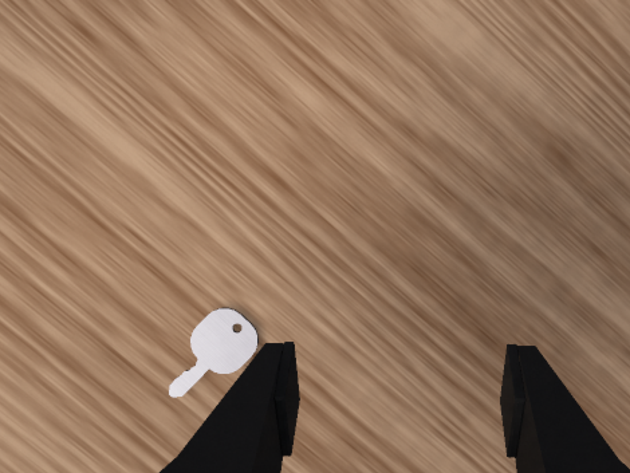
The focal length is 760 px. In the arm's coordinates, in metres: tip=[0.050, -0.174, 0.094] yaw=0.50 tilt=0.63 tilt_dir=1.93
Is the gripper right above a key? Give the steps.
Key: pixel (217, 347)
Spot straight below the gripper: (358, 298)
Error right in the picture: about -0.059 m
Error up in the picture: about -0.020 m
Picture right, in the arm's axes = (cos(yaw), sin(yaw)) = (cos(0.50), sin(0.50)) = (0.878, 0.479)
Picture up, in the arm's axes = (-sin(yaw), cos(yaw)) = (-0.479, 0.878)
Move = error right * picture right + error up * picture up = -0.059 * (0.878, 0.479) + (-0.020) * (-0.479, 0.878) = (-0.042, -0.046) m
Target = tip + move = (0.050, -0.174) + (-0.042, -0.046) = (0.008, -0.220) m
Distance to move = sqrt((-0.042)^2 + (-0.046)^2) = 0.062 m
Lined up (within 0.02 m)? 0.062 >= 0.02, so no
